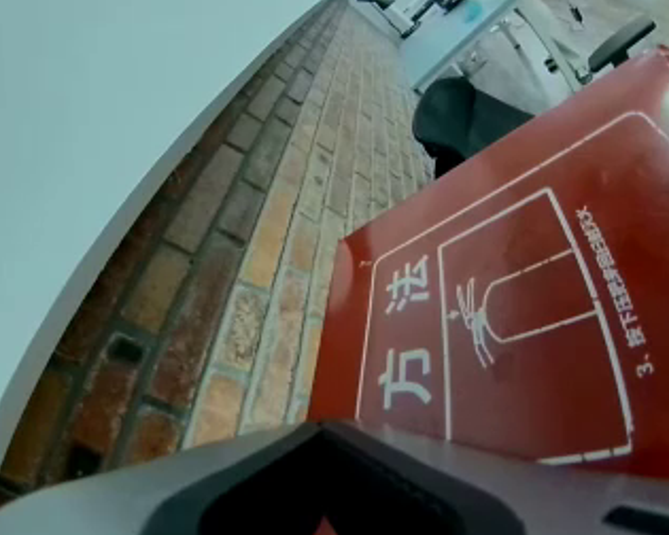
From where this photo was taken, how far away is the spot at (58, 175)? Roughly is fine.
Answer: 19 cm.
Depth to the spot at (136, 444), please. Roughly is fine.
Answer: 26 cm.
How far from the camera would you say the spot at (379, 313) is? Roughly is fine.
Answer: 14 cm.
What's the z-distance of the spot at (249, 347) from the camera? Roughly is fine.
Answer: 39 cm.
130 cm: is the spot at (519, 35) farther than that from the camera? Write 1 for yes and 0 for no.
Answer: 1
